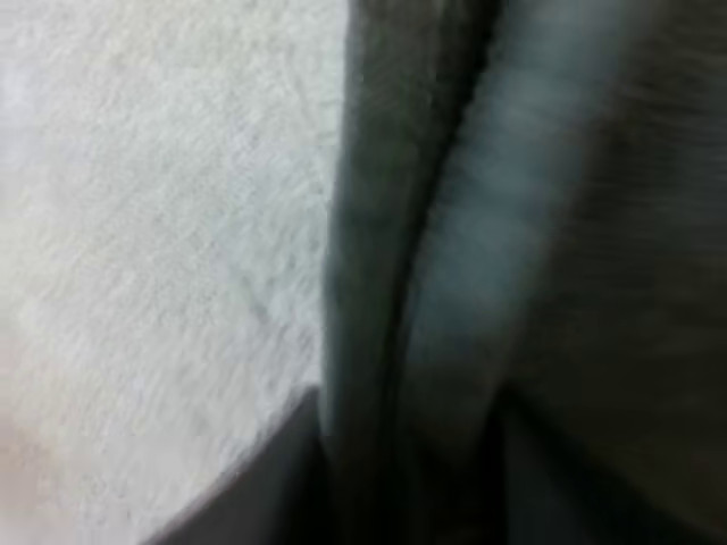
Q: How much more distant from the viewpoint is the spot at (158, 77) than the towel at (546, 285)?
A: The distance from the camera to the spot at (158, 77) exceeds that to the towel at (546, 285) by 0.106 m.
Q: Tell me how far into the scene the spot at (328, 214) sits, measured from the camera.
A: In this image, the depth of the spot at (328, 214) is roughly 0.202 m.
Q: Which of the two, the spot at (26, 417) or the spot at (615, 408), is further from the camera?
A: Depth comparison of the spot at (26, 417) and the spot at (615, 408): the farther is the spot at (26, 417).
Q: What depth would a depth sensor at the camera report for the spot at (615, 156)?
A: The camera is separated from the spot at (615, 156) by 0.125 m.
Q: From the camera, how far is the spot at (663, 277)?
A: From where the picture was taken, the spot at (663, 277) is about 0.125 m away.
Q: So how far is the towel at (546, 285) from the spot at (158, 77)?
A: Between the towel at (546, 285) and the spot at (158, 77), the distance is 0.166 m.
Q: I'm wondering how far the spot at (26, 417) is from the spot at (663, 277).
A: The estimated distance from the spot at (26, 417) to the spot at (663, 277) is 0.301 m.
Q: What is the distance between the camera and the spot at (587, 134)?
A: The distance from the camera to the spot at (587, 134) is 0.125 m.
